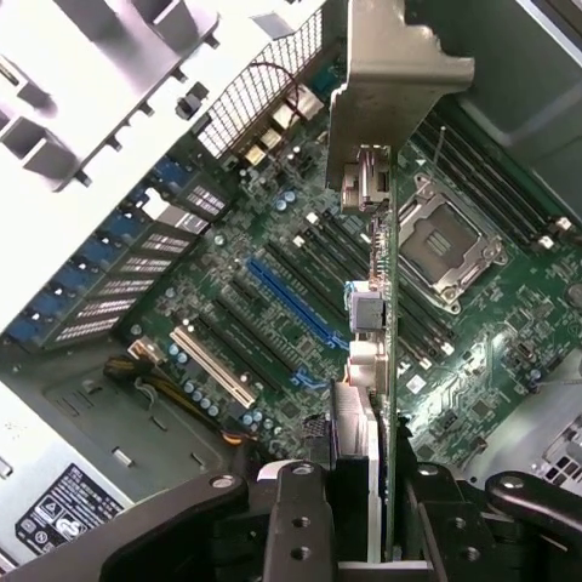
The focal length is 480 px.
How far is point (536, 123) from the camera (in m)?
0.328
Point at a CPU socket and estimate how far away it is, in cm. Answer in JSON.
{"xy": [449, 247], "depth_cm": 38.8}
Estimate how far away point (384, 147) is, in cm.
12.3
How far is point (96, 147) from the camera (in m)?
0.400
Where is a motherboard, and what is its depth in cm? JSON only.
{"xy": [247, 320], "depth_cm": 38.9}
